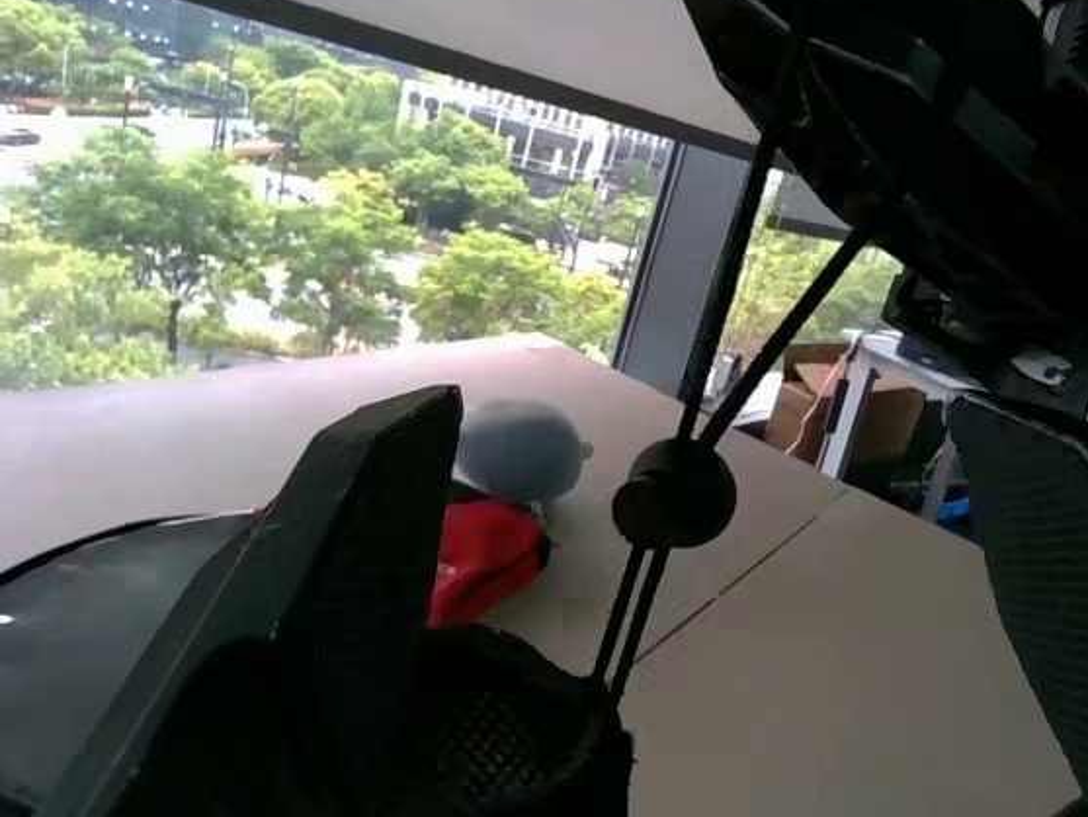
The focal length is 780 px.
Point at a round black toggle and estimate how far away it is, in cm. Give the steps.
Position in the image: (678, 495)
Edges: (674, 438), (674, 546)
Apparent size = 546 - 438 = 108 px
True size ≈ 1.7 cm
Depth = focal length * true size / apparent size = 780 * 1.7 / 108 = 12.3 cm
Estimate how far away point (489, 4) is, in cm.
67.0
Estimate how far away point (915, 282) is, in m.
0.170
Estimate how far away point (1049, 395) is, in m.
0.137
